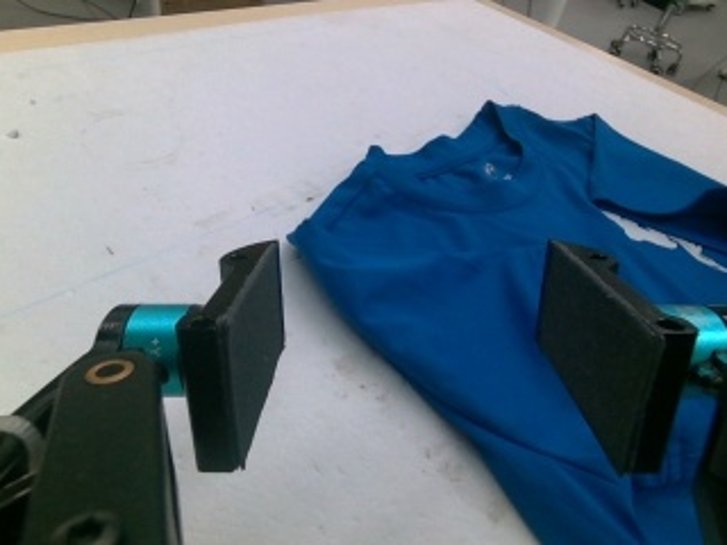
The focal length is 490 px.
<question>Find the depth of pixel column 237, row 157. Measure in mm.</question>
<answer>267 mm.</answer>
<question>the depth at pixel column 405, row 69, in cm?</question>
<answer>39.6 cm.</answer>
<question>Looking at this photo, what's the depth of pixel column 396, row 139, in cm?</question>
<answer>31.1 cm.</answer>
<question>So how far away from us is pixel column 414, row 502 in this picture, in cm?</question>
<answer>15.4 cm.</answer>
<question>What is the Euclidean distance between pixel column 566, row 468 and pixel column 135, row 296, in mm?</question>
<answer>166 mm.</answer>
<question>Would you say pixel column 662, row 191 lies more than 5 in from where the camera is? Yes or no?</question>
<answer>Yes.</answer>
